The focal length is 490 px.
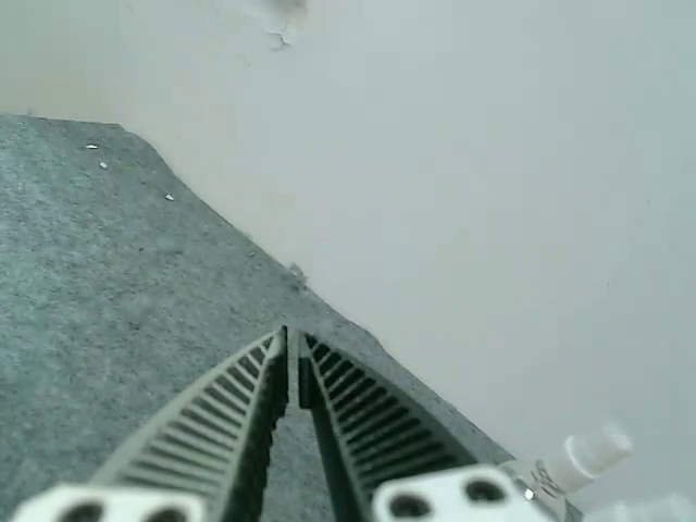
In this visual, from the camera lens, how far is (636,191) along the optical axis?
1.413ft

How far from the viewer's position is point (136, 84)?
60.9 centimetres

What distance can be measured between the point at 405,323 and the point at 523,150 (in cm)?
21.9

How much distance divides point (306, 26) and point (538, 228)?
12.19 inches

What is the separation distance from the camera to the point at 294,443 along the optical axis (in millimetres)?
314

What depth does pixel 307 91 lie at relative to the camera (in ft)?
1.725

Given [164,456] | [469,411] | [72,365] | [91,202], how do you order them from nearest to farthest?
[164,456] → [72,365] → [91,202] → [469,411]

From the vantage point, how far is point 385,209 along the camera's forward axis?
527 mm

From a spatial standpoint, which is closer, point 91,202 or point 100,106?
point 91,202

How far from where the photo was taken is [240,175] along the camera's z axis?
584mm

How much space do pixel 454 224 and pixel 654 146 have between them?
18.2 centimetres

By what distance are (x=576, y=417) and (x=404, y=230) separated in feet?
0.861

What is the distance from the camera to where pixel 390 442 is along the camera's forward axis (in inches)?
3.50

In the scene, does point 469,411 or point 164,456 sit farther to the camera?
point 469,411

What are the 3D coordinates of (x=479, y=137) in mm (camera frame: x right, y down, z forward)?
(127, -125, 468)

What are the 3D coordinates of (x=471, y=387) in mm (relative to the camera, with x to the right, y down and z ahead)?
(139, 131, 543)

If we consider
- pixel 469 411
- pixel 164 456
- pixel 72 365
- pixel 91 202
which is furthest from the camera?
pixel 469 411

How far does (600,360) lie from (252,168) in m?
0.424

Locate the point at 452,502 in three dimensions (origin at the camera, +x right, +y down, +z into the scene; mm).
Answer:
(15, 33, 70)

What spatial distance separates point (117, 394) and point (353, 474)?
0.753 ft

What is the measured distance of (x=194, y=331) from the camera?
1.141 ft

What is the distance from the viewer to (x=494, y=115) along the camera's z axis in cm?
45.8
